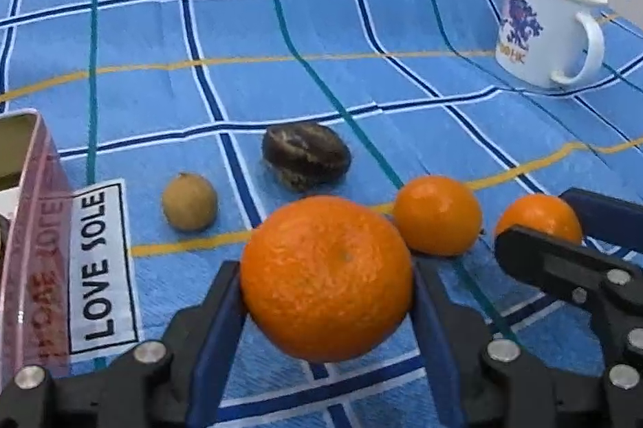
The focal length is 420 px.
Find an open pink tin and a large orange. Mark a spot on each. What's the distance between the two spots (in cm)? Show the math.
Open pink tin: at (47, 245), depth ≈ 13.8 cm
Large orange: at (329, 276), depth ≈ 9.6 cm
Gap in the image plane ≈ 11.1 cm
Depth gap = 13.8 − 9.6 = 4.2 cm
Straight-line distance = √(gap in the image plane² + depth gap²) = √(11.1² + 4.2²) = 11.9 cm
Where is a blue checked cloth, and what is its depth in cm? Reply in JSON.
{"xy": [271, 53], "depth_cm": 31.2}
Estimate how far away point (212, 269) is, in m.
0.165
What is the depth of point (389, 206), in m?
0.204
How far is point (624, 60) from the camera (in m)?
0.353
